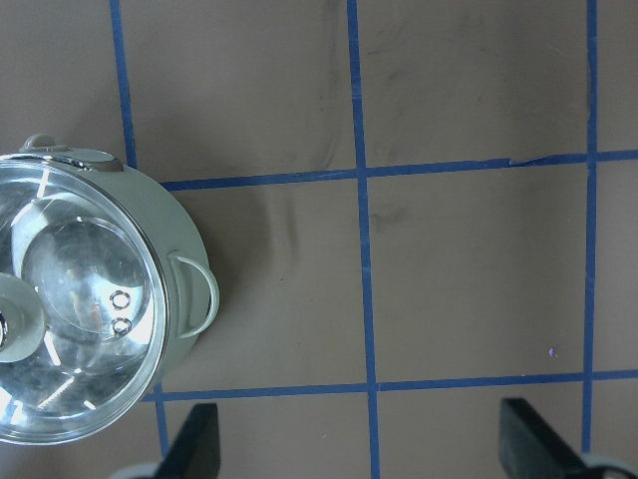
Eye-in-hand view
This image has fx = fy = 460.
What is the lateral distance, with direction, from the gripper tips to the lid? Measure in mm. Number only. Positive means right. -239
If we only count the gripper's forward direction, how far is the lid from the fingertips? Measure in mm. Number only. 278
